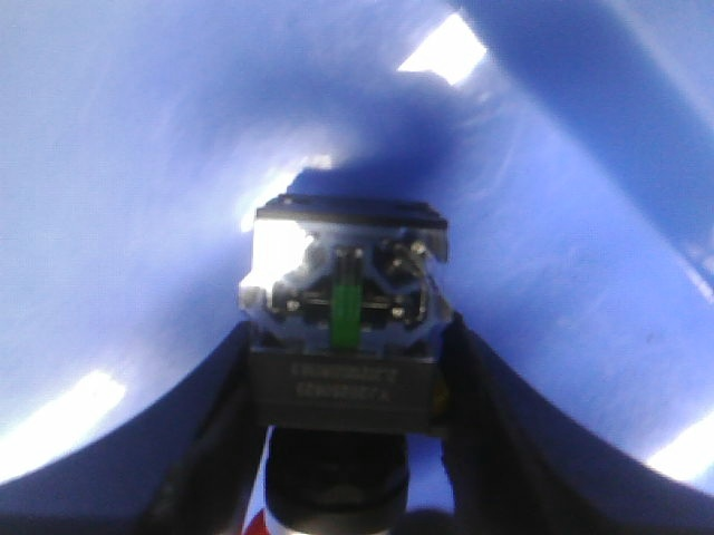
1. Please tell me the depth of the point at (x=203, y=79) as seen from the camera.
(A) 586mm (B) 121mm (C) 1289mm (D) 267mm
(B) 121mm
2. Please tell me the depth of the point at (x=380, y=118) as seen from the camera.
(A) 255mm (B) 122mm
(B) 122mm
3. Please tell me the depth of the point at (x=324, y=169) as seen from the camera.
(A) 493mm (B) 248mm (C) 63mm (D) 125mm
(D) 125mm
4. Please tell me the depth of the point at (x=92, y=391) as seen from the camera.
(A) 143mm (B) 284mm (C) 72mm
(A) 143mm
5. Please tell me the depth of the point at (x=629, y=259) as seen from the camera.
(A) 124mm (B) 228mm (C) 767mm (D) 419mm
(A) 124mm
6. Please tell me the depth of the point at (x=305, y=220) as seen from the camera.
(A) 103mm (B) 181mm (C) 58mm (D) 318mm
(A) 103mm
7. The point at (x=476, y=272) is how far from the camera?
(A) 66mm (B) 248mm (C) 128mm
(C) 128mm
